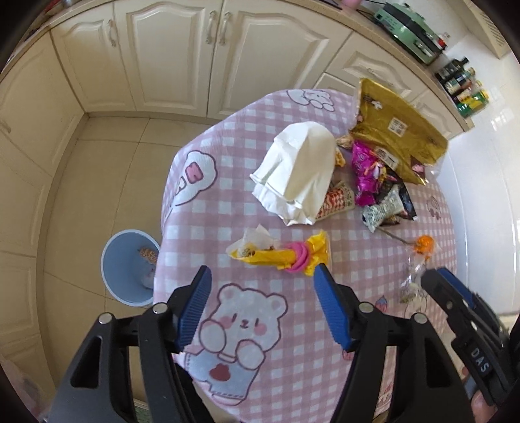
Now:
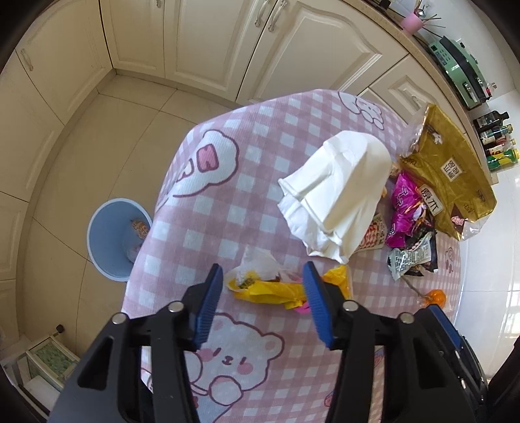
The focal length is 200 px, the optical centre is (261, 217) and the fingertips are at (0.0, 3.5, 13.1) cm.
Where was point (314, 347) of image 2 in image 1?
[315, 302]
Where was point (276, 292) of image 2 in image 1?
[270, 259]
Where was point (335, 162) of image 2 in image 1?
[283, 151]
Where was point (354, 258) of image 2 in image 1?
[328, 221]
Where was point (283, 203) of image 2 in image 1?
[256, 190]
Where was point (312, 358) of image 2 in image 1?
[316, 312]
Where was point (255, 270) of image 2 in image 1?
[251, 241]
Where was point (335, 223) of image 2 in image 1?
[295, 194]
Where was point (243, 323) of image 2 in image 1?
[249, 288]
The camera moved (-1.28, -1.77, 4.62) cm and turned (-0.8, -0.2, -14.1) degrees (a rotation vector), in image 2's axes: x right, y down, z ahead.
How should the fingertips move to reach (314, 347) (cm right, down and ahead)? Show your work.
Same point in image 1: (315, 302)
Lens distortion: too large to triangulate
Estimated depth ≈ 14.2 cm
Right of the camera ≈ 4.6 cm
Down from the camera ≈ 11.2 cm
Offset = (right, down, depth) − fingertips = (4.6, 11.2, 14.2) − (0.0, 3.5, 13.1) = (4.6, 7.7, 1.1) cm
Between the fingers? no
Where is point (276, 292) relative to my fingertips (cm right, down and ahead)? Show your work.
Same point in image 1: (270, 259)
Lens distortion: too large to triangulate
Estimated depth ≈ 11.9 cm
Right of the camera ≈ 0.9 cm
Down from the camera ≈ 4.7 cm
Offset = (right, down, depth) − fingertips = (0.9, 4.7, 11.9) − (0.0, 3.5, 13.1) = (0.9, 1.2, -1.2) cm
Between the fingers? yes
